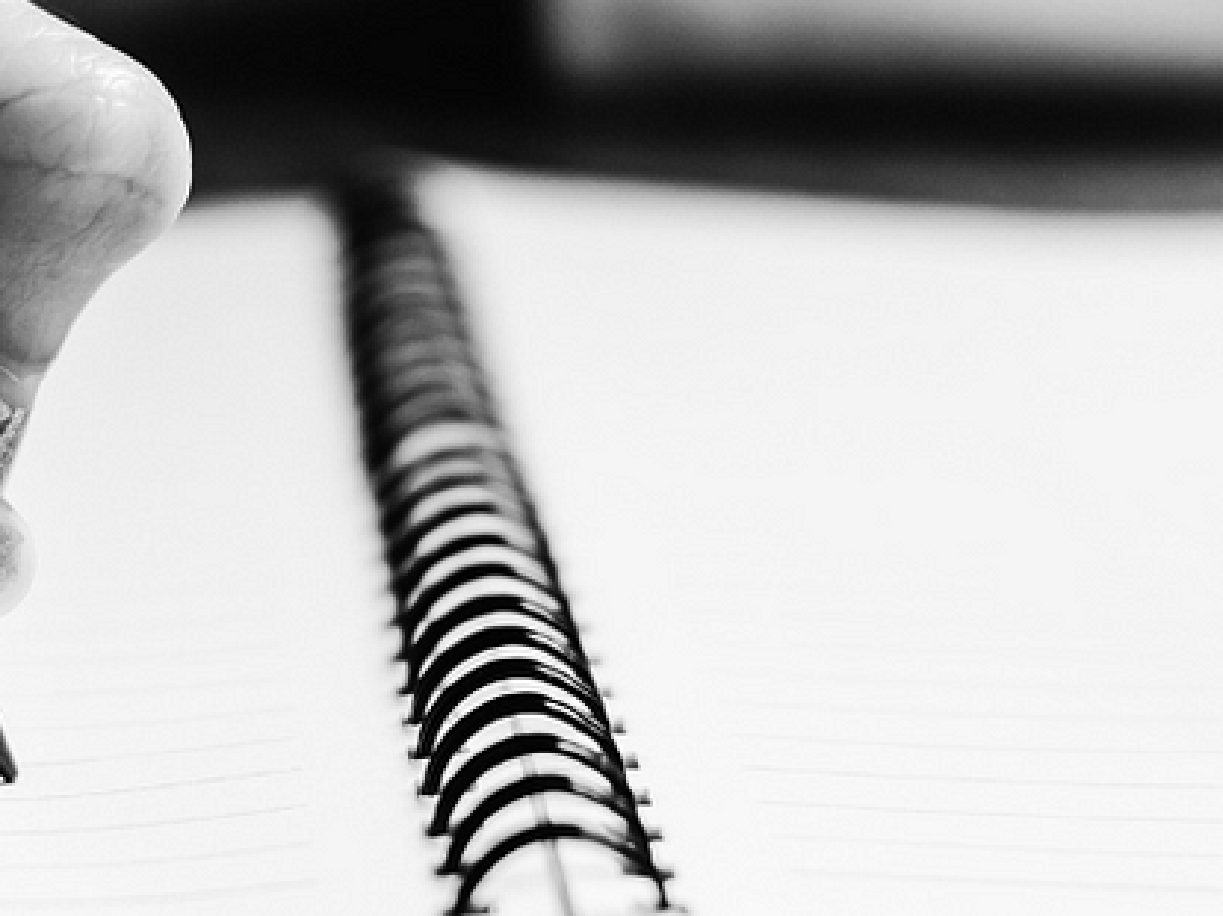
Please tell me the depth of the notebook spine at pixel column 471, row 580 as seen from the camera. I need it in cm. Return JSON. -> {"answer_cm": 32.0}
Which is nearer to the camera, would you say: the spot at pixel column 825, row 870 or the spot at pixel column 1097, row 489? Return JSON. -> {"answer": "spot at pixel column 825, row 870"}
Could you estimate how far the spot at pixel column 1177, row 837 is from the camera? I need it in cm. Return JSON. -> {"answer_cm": 29.4}
